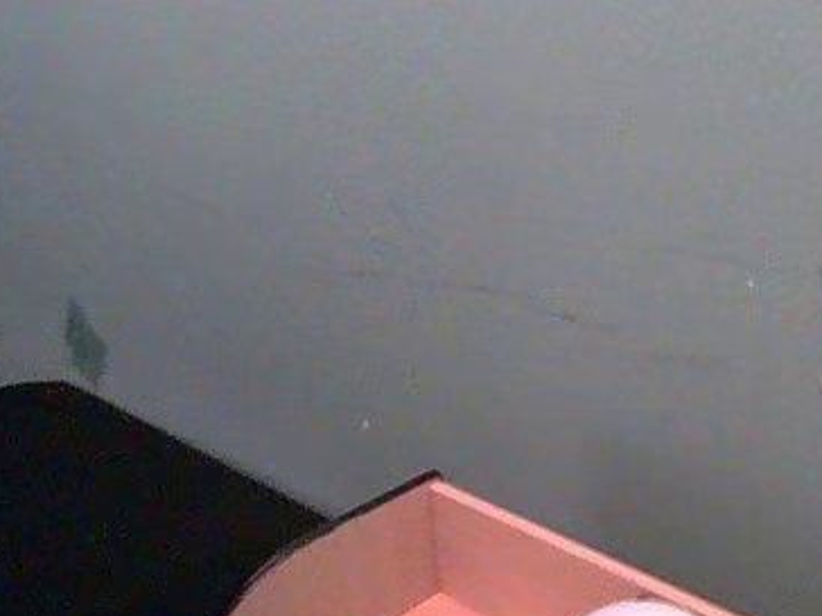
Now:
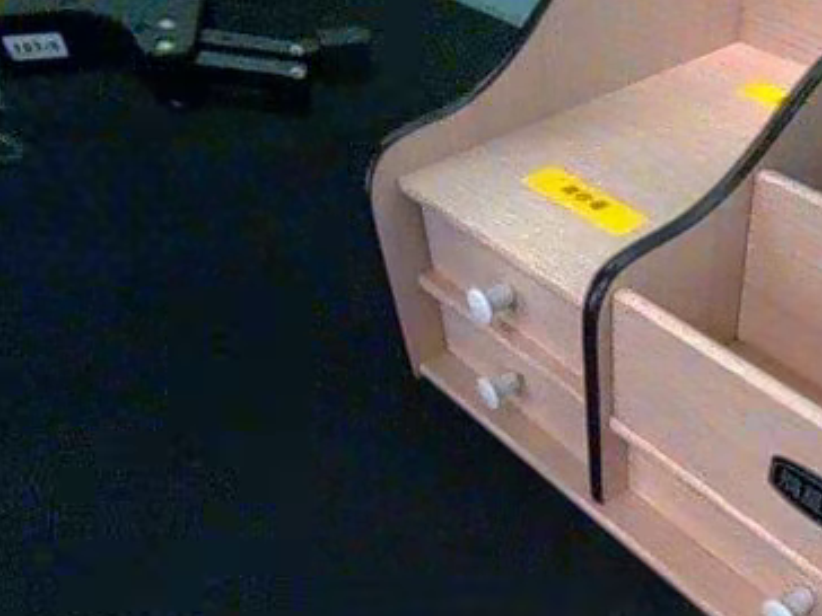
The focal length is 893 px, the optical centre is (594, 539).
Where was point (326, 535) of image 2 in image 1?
out of view
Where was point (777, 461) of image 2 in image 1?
out of view
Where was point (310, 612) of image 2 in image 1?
out of view
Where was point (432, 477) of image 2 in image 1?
out of view
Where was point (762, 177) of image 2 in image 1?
out of view
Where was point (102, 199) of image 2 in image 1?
out of view
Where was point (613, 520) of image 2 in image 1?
out of view
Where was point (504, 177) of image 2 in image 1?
out of view
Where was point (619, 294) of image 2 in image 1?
out of view
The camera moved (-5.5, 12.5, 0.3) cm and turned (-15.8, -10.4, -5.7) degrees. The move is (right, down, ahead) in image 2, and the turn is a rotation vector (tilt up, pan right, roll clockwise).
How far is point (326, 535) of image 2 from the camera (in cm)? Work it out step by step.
In image 1: out of view, so can't triangulate
Depth by eye ≈ 31.1 cm
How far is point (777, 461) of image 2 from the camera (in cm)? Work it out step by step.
In image 1: out of view, so can't triangulate
Depth by eye ≈ 22.8 cm
